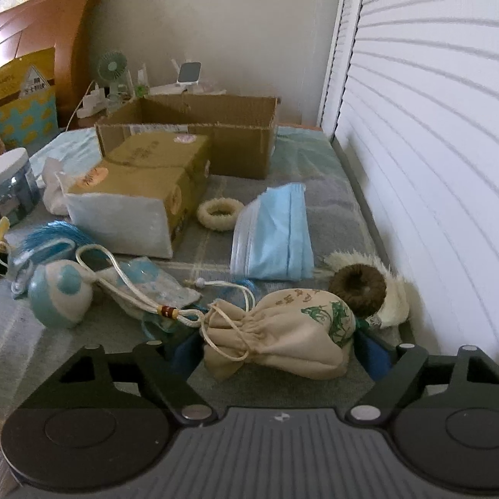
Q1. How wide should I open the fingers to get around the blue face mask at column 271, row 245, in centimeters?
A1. 5.5 cm

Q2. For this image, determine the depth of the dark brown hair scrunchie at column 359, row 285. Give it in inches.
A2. 8.1 in

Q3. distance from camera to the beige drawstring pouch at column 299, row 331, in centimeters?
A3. 11.6 cm

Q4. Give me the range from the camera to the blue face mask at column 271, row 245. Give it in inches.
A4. 8.2 in

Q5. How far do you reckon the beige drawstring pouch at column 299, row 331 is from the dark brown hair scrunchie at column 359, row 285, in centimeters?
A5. 10.2 cm

